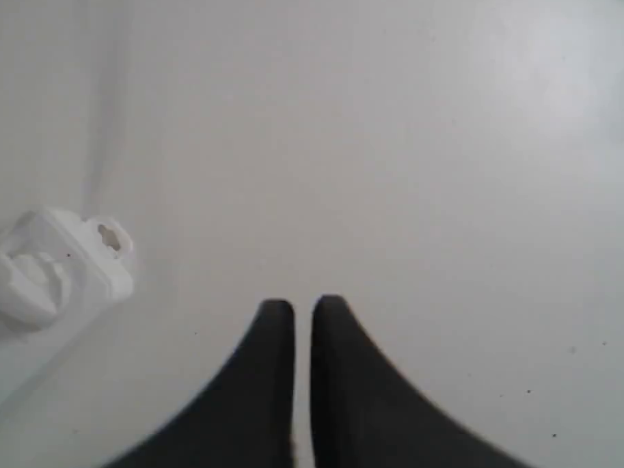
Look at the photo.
Pixel (270, 48) appears at a camera distance of 30.1 centimeters.
The camera is separated from pixel (427, 288) by 30.3 centimeters.
The picture puts pixel (294, 209) at a depth of 30.2 centimeters.
The distance from the camera to pixel (182, 113) is 30.0 centimeters.
The depth at pixel (20, 384) is 27.4 centimeters.
The depth at pixel (584, 391) is 30.2 centimeters.
The straight-line distance between pixel (270, 48) and pixel (584, 391) is 22.3 centimeters.
Pixel (152, 379) lies at roughly 30.0 centimeters from the camera.
